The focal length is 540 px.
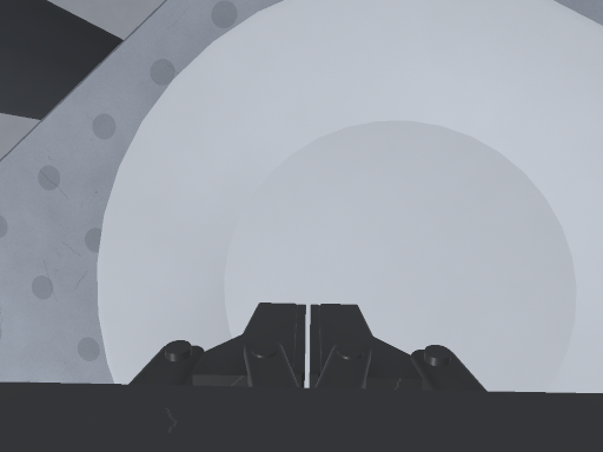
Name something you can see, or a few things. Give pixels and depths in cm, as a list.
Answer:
- plate (373, 187): 22.8 cm

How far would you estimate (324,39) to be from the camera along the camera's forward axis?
21.8 cm

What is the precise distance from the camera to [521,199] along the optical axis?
0.22 meters

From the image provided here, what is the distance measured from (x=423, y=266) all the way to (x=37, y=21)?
0.30 meters

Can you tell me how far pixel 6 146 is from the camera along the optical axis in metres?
1.21

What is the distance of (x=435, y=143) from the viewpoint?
0.730 ft

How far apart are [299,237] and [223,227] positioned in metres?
0.04

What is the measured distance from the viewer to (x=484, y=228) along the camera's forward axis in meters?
0.22

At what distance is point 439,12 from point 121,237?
6.35 inches

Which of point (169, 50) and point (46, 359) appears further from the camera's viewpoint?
point (46, 359)

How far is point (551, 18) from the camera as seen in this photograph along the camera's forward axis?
0.20m

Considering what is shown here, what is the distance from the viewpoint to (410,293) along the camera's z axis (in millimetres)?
229

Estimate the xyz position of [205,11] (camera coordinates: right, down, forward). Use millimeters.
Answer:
(-43, -96, 240)

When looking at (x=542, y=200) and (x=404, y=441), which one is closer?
(x=404, y=441)

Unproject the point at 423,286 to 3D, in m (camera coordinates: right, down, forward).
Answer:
(0.051, 0.026, 0.228)

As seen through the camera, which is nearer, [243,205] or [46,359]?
[243,205]

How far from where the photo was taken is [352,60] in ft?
0.72

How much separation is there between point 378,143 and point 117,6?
1.09 metres
